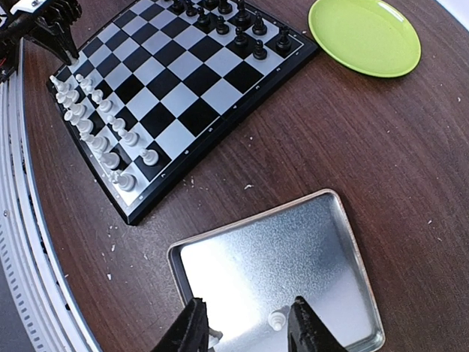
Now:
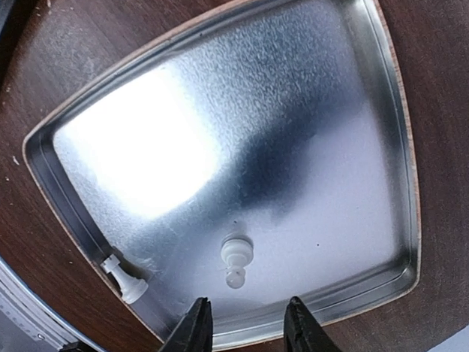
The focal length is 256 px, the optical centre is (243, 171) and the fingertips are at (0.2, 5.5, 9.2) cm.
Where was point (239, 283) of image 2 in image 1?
[279, 329]
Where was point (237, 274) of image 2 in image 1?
[278, 322]
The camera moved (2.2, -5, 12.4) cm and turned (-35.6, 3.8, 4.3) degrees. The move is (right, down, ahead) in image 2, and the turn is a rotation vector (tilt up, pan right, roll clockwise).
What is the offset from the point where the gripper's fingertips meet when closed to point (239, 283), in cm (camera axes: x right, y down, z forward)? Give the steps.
Match in image 1: (279, 329)
Lens distortion: too large to triangulate
Estimated depth ~ 10.4 cm
Right of the camera ~ -0.1 cm
Down from the camera ~ 4.9 cm
From the fingertips = (right, down, depth) - fingertips = (-0.1, 4.9, 10.4) - (0.2, 5.5, 9.2) = (-0.3, -0.6, 1.2) cm
Would the fingertips close on that exact spot? maybe
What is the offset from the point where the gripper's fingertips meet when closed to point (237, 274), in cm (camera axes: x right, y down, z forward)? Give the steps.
Match in image 1: (278, 322)
Lens distortion: too large to triangulate
Estimated depth ~ 10.6 cm
Right of the camera ~ -0.2 cm
Down from the camera ~ 4.5 cm
From the fingertips = (right, down, depth) - fingertips = (-0.2, 4.5, 10.6) - (0.2, 5.5, 9.2) = (-0.4, -1.0, 1.4) cm
Would the fingertips close on that exact spot? no
